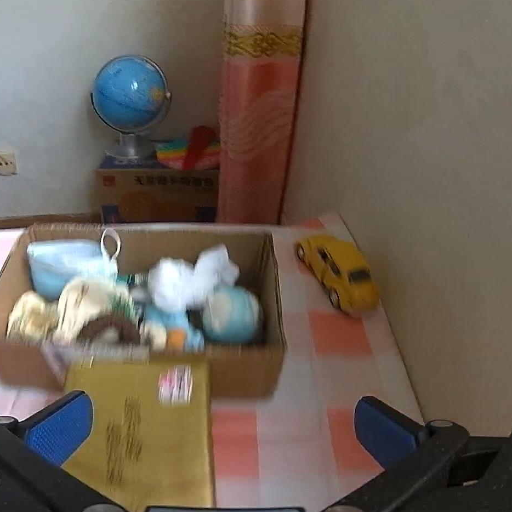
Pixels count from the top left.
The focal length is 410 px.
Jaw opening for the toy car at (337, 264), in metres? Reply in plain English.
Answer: The toy car at (337, 264) is approximately 0.051 m in width.
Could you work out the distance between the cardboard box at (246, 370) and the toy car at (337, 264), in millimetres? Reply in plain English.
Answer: The real-world distance between the cardboard box at (246, 370) and the toy car at (337, 264) is approximately 169 mm.
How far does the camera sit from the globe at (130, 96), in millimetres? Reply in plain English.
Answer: The distance from the camera to the globe at (130, 96) is 908 mm.
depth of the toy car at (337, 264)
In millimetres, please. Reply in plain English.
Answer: The toy car at (337, 264) is at a depth of 390 mm.
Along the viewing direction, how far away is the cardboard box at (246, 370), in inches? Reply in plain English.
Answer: The cardboard box at (246, 370) has a depth from the camera of 11.0 in.
